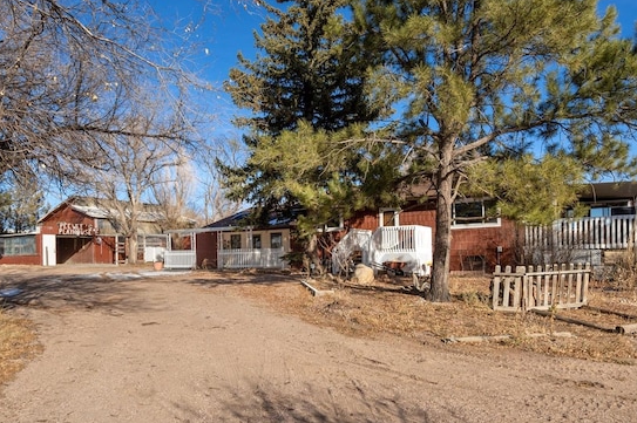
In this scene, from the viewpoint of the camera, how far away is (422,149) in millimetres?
11927

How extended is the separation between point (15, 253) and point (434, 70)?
45652 millimetres

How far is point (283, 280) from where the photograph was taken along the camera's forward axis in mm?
18703

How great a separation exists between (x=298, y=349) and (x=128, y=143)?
4008 mm

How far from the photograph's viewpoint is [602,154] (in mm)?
10472

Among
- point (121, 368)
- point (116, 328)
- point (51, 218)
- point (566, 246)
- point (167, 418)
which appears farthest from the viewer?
point (51, 218)

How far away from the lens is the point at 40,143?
6.20 m

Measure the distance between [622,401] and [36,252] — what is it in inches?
1857

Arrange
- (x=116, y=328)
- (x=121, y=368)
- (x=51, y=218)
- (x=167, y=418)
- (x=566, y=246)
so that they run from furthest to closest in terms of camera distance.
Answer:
(x=51, y=218) → (x=566, y=246) → (x=116, y=328) → (x=121, y=368) → (x=167, y=418)

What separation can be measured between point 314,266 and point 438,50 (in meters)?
10.9

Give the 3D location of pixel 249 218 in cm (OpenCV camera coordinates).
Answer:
(-285, 29, 2177)

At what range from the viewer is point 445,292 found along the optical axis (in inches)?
471

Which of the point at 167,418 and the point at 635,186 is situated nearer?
the point at 167,418

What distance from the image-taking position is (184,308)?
12.3 meters

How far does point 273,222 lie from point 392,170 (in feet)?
50.4

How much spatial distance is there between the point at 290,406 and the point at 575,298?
9.00m

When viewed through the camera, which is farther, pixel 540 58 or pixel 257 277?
pixel 257 277

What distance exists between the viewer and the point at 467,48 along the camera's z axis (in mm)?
11134

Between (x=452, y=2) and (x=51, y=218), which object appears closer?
(x=452, y=2)

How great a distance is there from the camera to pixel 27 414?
4975mm

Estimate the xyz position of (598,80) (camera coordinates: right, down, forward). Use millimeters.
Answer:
(5157, -2417, 9707)

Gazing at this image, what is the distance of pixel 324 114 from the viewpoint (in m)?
19.8

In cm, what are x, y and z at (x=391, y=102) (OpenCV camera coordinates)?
(148, -222, 1076)
